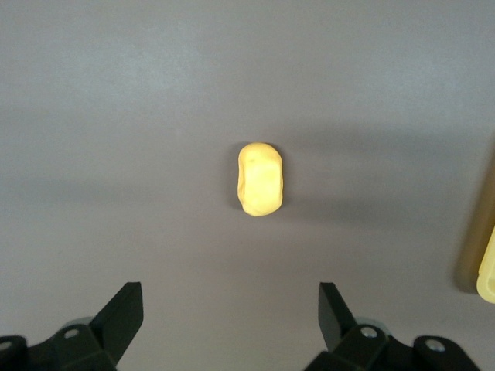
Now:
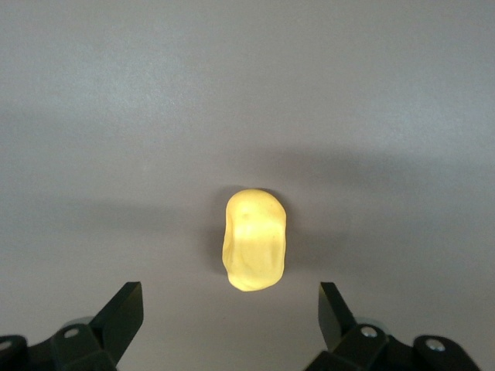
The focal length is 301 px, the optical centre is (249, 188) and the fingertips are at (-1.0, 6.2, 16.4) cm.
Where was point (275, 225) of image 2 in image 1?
[274, 166]
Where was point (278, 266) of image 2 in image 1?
[277, 194]
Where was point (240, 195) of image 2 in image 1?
[247, 147]
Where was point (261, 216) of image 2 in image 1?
[263, 160]
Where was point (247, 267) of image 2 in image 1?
[255, 197]
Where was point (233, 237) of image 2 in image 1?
[245, 176]
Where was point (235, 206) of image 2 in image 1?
[245, 155]
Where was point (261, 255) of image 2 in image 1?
[264, 187]
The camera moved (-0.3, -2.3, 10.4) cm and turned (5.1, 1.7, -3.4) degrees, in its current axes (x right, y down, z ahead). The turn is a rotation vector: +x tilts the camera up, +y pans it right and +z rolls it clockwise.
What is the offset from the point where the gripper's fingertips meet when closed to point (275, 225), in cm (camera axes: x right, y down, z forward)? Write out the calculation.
In image 1: (274, 166)
Lens distortion: small
Without the rotation = (274, 166) rotated by (-5.1, -1.7, 3.4) degrees = (265, 194)
Parallax in y = 194 - 225 = -31 px
Pixels from centre = 194 - 188 = 6 px
Depth = (focal length * move down - pixels from centre * move ahead) / parallax = (301 * (-2.3) - 6 * 10.4) / (-31) = (-692.3 - 62.4) / (-31) = -754.7 / (-31) = 24.3 cm
Right of the camera = (x - centre x) * depth / focal length = (275 - 249) * 24.3 / 301 = 2.1 cm
Down from the camera = (y - centre y) * depth / focal length = (225 - 188) * 24.3 / 301 = 3.0 cm
From the fingertips = (right, down, depth) - fingertips = (2.1, 3.0, 24.3) - (-1.0, 6.2, 16.4) = (3.1, -3.2, 7.9) cm
Between the fingers? no
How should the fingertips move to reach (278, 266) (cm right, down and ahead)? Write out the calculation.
In image 1: (277, 194)
Lens distortion: small
Without the rotation = (277, 194) rotated by (-5.1, -1.7, 3.4) degrees = (267, 222)
Parallax in y = 222 - 266 = -44 px
Pixels from centre = 222 - 188 = 34 px
Depth = (focal length * move down - pixels from centre * move ahead) / parallax = (301 * (-2.3) - 34 * 10.4) / (-44) = (-692.3 - 353.6) / (-44) = -1045.9 / (-44) = 23.8 cm
Right of the camera = (x - centre x) * depth / focal length = (278 - 249) * 23.8 / 301 = 2.3 cm
Down from the camera = (y - centre y) * depth / focal length = (266 - 188) * 23.8 / 301 = 6.2 cm
From the fingertips = (right, down, depth) - fingertips = (2.3, 6.2, 23.8) - (-1.0, 6.2, 16.4) = (3.3, 0.0, 7.4) cm
Between the fingers? no
